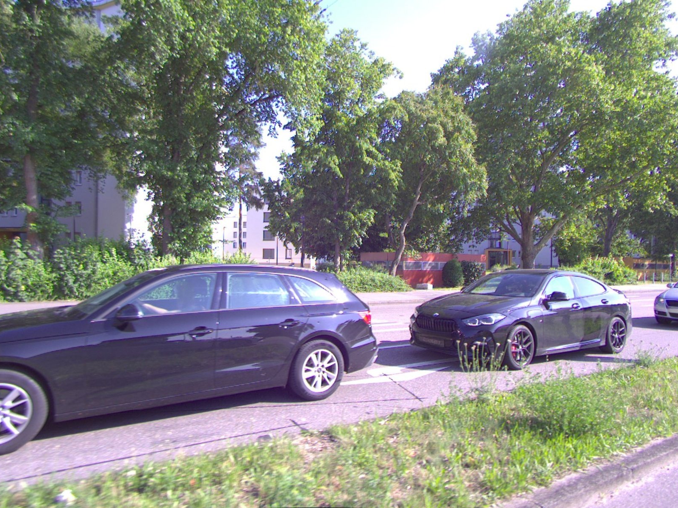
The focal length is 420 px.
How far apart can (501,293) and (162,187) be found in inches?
549

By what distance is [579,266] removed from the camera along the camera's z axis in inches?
1263

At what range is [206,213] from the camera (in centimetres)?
1913

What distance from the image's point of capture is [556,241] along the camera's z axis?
42.5 m

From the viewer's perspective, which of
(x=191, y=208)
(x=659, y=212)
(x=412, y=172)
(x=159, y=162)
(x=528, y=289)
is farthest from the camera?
(x=659, y=212)

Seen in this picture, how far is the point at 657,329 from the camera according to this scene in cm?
996

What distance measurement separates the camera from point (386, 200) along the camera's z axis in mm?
22258

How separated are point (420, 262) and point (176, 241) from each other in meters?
16.4

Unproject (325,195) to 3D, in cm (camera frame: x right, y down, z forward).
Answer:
(-69, -285, 2115)

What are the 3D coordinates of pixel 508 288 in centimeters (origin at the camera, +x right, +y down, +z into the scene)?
(323, 63, 815)

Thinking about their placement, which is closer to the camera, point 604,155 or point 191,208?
point 191,208

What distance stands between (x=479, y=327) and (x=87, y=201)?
39193mm

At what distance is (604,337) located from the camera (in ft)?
24.4

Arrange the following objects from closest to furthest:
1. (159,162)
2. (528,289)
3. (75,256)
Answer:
1. (528,289)
2. (75,256)
3. (159,162)

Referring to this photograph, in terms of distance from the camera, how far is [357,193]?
20372 mm

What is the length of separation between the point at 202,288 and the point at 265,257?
213 ft

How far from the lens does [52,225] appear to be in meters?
14.7

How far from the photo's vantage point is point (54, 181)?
14.8 meters

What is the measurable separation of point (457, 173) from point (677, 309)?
11.7 metres

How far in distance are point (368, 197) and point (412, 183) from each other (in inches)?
263

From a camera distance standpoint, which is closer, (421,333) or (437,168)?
(421,333)

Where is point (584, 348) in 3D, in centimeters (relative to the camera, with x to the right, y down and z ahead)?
(430, 160, 754)

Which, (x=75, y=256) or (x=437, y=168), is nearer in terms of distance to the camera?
(x=75, y=256)
